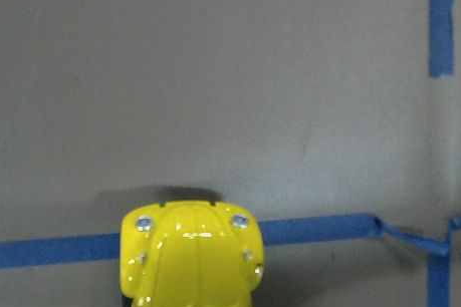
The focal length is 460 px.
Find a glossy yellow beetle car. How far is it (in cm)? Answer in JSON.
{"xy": [191, 253], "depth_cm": 14.3}
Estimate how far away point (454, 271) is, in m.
0.192
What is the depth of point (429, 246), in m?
0.189
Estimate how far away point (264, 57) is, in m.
0.176
